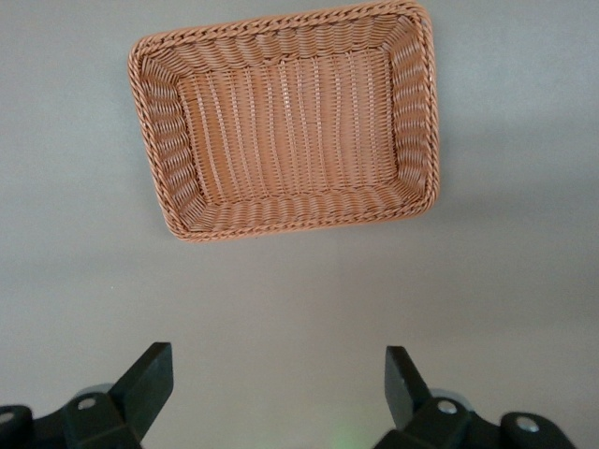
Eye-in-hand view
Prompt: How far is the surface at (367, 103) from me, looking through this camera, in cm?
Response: ~47 centimetres

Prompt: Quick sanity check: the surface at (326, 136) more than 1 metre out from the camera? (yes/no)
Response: no

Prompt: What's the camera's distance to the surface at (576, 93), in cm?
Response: ~47 centimetres

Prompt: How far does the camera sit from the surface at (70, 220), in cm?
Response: ~52 centimetres

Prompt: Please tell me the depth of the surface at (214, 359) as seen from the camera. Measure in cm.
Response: ~59 centimetres

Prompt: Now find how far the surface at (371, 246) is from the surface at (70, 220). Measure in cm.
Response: ~44 centimetres

